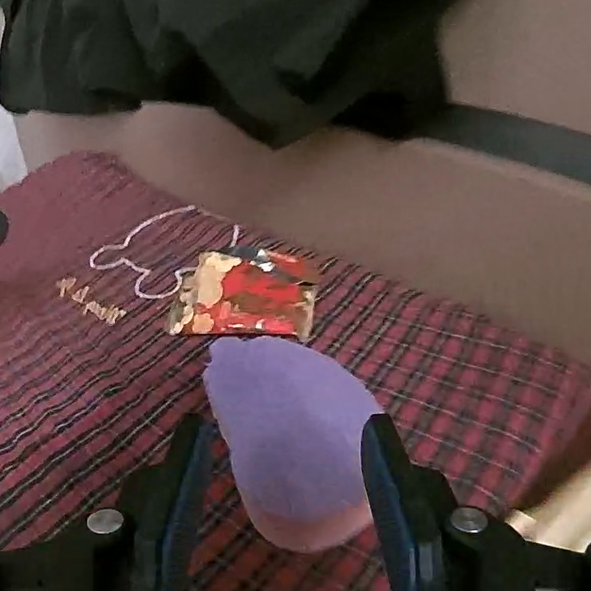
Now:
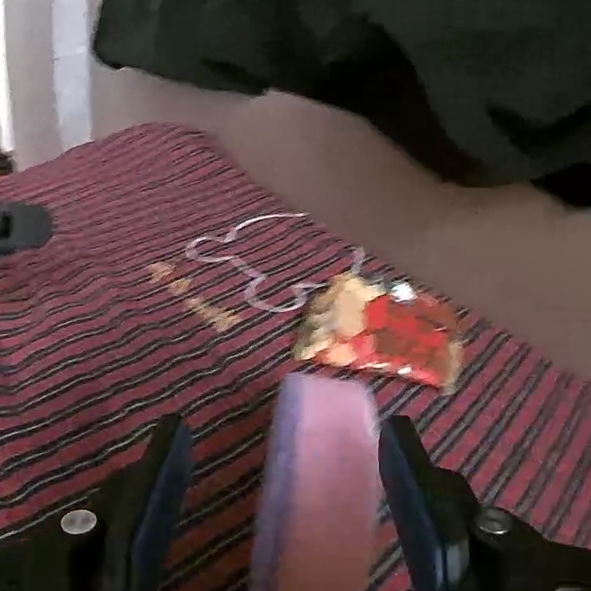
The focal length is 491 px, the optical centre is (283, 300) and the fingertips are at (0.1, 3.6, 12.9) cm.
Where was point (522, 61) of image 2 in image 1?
[288, 22]
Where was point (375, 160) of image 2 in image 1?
[231, 143]
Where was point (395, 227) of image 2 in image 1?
[262, 198]
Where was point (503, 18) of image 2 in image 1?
out of view
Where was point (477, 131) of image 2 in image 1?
[268, 98]
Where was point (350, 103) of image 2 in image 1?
[198, 98]
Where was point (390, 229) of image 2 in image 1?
[259, 201]
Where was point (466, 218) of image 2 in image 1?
[315, 172]
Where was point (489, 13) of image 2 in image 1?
out of view
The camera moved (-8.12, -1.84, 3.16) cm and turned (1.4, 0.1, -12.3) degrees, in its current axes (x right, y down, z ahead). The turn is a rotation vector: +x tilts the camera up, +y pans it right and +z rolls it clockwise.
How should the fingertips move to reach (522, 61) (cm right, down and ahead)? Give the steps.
Match in image 1: (288, 22)
Lens distortion: too large to triangulate
Depth: about 19.2 cm
Right of the camera: about 11.2 cm
Down from the camera: about -11.3 cm
From the fingertips = (right, down, depth) - fingertips = (11.2, -11.3, 19.2) - (0.1, 3.6, 12.9) = (11.1, -14.9, 6.3) cm
Between the fingers? no
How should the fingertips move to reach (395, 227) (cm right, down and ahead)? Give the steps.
Match in image 1: (262, 198)
Lens distortion: small
Without the rotation = (262, 198) rotated by (-1.4, -0.1, 12.3) degrees = (282, 208)
Disparity in x = 282 - 395 = -113 px
Pixels from centre = 282 - 283 = -1 px
Depth = (focal length * move right - pixels from centre * move ahead) / disparity = (491 * (-8.12) - (-1) * 3.16) / (-113) = (-3986.92 - (-3.16)) / (-113) = -3983.76 / (-113) = 35.3 cm
Right of the camera: about 8.2 cm
Down from the camera: about -5.4 cm
From the fingertips = (right, down, depth) - fingertips = (8.2, -5.4, 35.3) - (0.1, 3.6, 12.9) = (8.1, -9.0, 22.4) cm
Between the fingers? no
